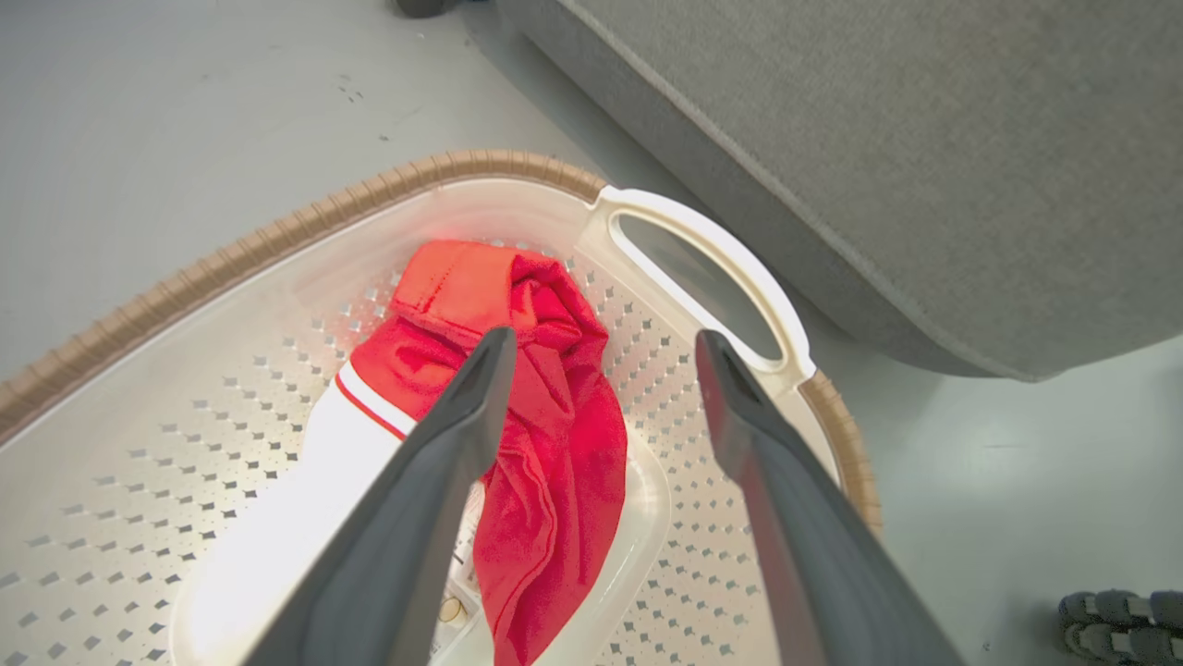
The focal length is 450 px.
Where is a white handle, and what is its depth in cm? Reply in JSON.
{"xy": [622, 202], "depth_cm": 18.8}
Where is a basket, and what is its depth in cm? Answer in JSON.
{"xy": [153, 417], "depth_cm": 14.5}
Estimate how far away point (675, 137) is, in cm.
31.0
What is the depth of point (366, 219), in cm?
16.7
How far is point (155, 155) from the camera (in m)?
0.322
